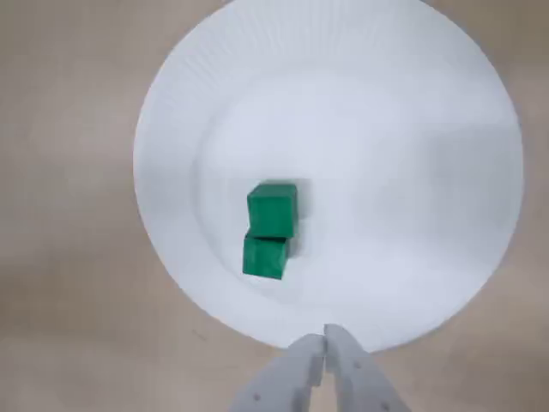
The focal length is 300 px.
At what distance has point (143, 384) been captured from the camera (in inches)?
7.98

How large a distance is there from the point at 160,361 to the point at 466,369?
0.177 metres

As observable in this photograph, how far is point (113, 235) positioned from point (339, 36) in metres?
0.149

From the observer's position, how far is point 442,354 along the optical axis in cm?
15.8

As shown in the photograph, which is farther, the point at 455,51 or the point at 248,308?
the point at 248,308

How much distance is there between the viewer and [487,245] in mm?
135

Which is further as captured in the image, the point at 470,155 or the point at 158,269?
the point at 158,269

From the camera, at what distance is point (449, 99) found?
0.120 m

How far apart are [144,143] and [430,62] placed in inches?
5.00

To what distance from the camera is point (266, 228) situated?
136 mm

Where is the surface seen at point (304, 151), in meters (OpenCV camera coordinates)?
(0.026, -0.035, 0.139)

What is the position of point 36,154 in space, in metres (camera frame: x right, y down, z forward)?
(-0.116, -0.039, 0.162)

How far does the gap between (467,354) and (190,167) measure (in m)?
0.173

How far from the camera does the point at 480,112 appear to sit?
0.394 ft

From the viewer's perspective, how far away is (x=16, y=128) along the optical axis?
6.25 inches

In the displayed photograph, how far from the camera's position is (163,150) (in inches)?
5.72

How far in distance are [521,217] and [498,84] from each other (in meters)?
0.060

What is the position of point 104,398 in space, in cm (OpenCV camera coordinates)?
(-10.4, 12.3, 21.3)

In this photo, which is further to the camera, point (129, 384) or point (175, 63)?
point (129, 384)

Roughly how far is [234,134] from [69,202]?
0.102 meters

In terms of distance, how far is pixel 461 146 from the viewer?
12.5cm
